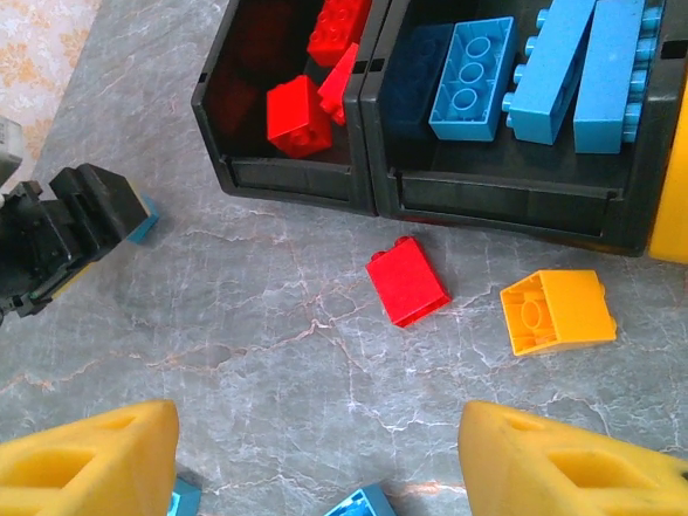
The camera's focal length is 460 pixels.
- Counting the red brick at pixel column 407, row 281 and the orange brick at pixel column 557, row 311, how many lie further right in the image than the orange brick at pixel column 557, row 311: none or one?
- none
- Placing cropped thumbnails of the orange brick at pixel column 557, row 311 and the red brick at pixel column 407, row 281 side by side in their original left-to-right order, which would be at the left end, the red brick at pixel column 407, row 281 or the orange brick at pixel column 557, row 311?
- the red brick
